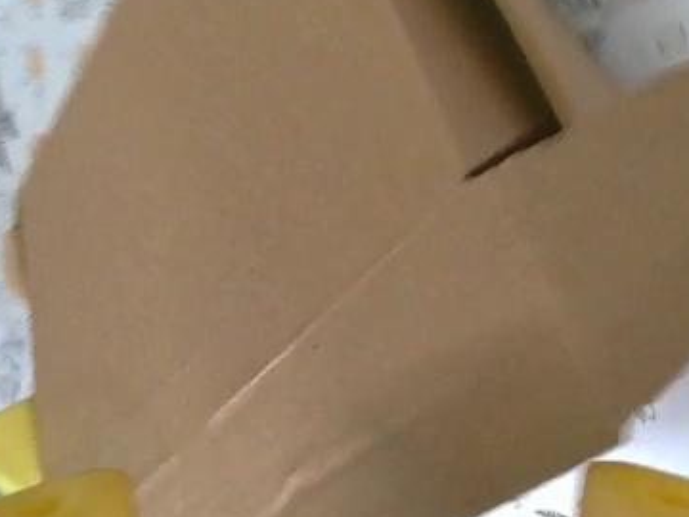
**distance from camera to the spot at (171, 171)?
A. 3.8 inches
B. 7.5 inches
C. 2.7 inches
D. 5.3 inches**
B.

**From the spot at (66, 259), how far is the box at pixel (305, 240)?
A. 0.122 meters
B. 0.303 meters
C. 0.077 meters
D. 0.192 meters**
A.

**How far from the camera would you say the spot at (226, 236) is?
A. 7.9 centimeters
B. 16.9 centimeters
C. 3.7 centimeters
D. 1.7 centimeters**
B.

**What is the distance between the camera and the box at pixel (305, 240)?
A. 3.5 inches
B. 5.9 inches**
B.

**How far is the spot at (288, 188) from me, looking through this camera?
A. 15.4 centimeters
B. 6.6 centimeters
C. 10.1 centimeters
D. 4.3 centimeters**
A.

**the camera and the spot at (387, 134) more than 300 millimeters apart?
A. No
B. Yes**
A.

